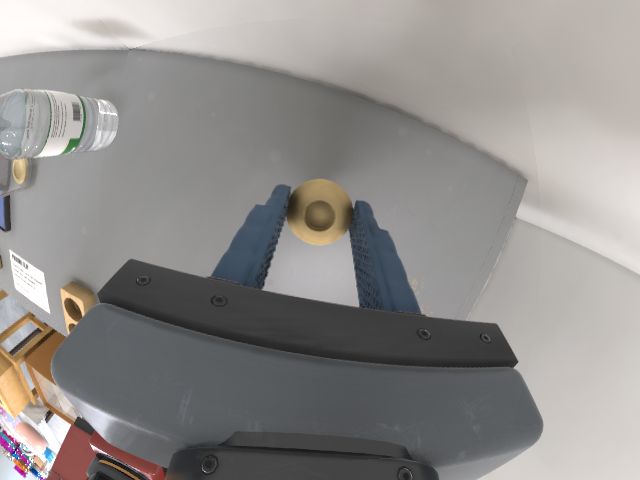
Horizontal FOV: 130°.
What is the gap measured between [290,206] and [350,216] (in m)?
0.044

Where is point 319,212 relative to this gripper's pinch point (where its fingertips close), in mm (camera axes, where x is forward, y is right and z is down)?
(-6, -1, 4)

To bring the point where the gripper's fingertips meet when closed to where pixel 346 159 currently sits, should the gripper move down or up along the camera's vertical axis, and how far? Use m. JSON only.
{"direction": "up", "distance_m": 0.057}

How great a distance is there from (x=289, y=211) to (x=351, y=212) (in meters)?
0.045

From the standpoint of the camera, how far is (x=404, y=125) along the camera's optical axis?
10.36 inches

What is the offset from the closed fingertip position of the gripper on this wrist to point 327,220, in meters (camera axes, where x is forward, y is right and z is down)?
(-0.004, 0.005, 0.010)

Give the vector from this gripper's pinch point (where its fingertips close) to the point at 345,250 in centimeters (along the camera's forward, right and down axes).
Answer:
(9.5, 2.7, 3.5)

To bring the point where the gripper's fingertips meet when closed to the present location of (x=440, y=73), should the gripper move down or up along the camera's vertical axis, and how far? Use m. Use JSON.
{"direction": "up", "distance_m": 0.075}

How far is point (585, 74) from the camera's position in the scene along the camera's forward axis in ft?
0.198

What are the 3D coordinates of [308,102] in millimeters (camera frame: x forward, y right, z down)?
(256, -11, -136)

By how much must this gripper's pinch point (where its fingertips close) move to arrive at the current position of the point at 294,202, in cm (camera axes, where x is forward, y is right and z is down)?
(-1.1, -1.8, -0.2)

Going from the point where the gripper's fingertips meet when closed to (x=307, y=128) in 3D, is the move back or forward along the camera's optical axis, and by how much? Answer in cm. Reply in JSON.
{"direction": "forward", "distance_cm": 5.7}

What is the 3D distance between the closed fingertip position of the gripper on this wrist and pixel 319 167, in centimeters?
8.4

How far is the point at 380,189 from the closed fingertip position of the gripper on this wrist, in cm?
10.2

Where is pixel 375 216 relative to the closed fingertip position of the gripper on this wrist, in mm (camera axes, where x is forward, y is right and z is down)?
(84, 58, -1)

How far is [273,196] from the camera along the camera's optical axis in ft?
0.573

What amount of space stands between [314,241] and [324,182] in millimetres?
43

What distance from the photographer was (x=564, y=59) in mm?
62

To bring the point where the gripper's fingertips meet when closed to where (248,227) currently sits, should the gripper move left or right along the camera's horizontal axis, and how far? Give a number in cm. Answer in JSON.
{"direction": "left", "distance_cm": 3.5}

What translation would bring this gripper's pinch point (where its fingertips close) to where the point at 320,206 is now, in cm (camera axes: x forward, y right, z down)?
(-0.7, 0.0, 0.0)
